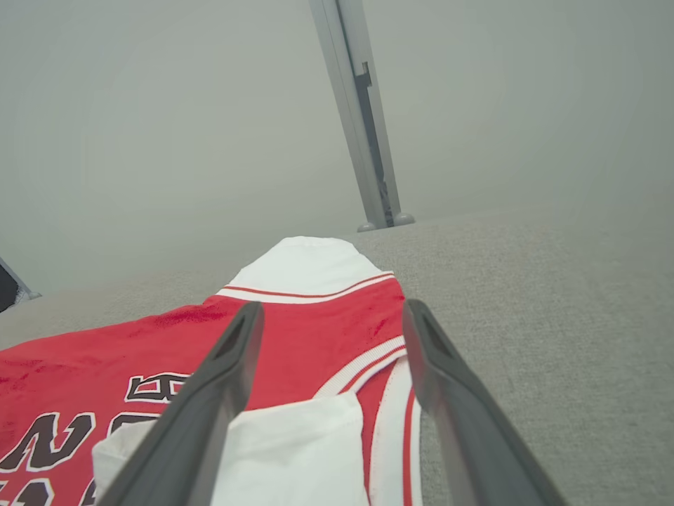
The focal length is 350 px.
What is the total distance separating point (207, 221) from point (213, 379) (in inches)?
28.80

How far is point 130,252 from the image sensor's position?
82.5cm

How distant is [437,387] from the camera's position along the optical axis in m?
0.078

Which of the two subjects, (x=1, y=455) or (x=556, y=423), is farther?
(x=1, y=455)

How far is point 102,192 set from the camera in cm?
74.7

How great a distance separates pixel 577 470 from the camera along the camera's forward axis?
13.4cm

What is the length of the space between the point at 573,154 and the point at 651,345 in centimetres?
52.5

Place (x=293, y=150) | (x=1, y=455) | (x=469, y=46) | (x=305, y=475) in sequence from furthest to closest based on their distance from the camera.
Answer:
(x=293, y=150) > (x=469, y=46) > (x=1, y=455) > (x=305, y=475)

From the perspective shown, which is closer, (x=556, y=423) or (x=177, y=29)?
(x=556, y=423)

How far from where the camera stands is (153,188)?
2.386 ft

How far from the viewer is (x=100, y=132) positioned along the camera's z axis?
26.58 inches

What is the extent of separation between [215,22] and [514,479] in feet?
2.230

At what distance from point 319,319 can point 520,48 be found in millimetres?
531

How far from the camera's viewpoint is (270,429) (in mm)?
166

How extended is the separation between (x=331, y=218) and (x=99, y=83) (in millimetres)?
489

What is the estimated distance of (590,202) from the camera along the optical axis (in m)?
0.314

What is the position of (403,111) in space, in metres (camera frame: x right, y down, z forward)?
(0.109, -0.236, 0.599)

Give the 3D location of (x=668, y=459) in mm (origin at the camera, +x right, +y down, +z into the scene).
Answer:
(133, 82, 129)

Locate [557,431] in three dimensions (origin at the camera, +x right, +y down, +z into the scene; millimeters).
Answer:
(99, 80, 149)

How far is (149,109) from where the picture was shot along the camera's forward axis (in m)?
0.642

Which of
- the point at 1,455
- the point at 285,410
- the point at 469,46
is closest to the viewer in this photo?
the point at 285,410

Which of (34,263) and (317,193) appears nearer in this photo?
(317,193)

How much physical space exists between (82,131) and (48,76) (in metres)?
0.103
